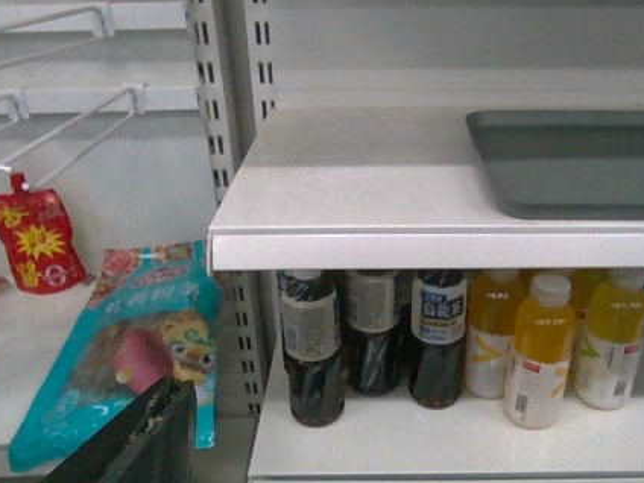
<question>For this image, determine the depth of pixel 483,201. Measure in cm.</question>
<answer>54.5 cm</answer>
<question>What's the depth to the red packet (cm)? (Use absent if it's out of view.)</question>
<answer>88.4 cm</answer>
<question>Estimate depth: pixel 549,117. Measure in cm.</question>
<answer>70.8 cm</answer>
